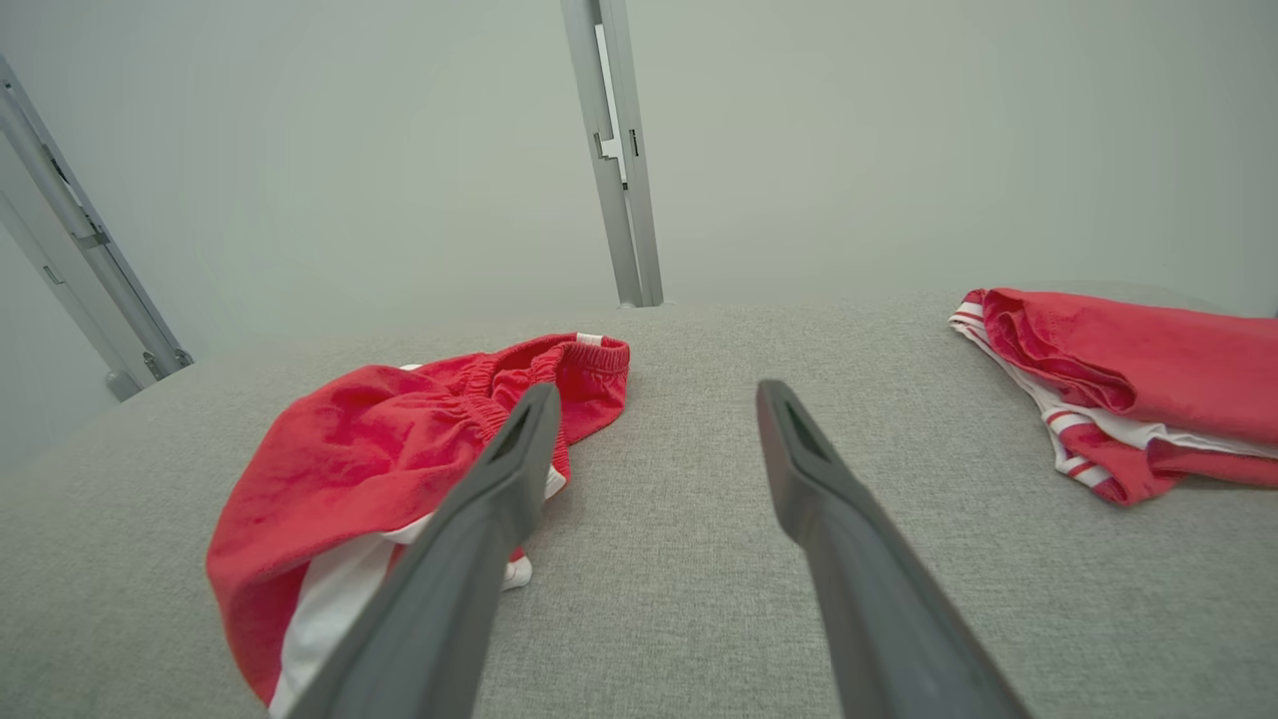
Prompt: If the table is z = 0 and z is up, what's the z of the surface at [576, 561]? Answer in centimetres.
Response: 0.0

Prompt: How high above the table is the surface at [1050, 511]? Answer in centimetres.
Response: 0.0

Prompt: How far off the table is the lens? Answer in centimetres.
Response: 19.9

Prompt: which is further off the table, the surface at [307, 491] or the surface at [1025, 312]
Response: surface at [307, 491]

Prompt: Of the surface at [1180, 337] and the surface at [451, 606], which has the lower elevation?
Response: surface at [1180, 337]

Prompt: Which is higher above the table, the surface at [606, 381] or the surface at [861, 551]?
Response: surface at [861, 551]

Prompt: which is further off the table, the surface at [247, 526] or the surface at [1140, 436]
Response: surface at [247, 526]

